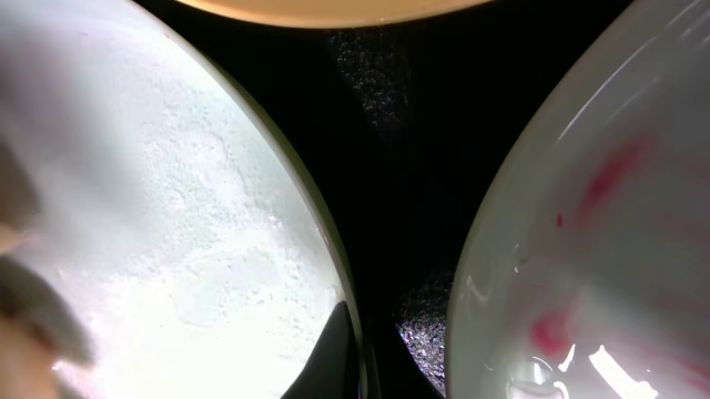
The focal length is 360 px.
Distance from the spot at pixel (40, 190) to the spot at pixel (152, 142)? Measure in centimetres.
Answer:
5.8 cm.
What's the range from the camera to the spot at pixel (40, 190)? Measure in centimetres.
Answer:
13.1 cm.
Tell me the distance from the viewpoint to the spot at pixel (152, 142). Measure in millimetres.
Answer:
110 mm.
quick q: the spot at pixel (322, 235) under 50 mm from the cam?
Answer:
No.
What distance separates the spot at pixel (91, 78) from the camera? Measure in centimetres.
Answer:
10.8 cm.
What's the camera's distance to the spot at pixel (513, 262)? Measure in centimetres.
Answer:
8.3 cm.
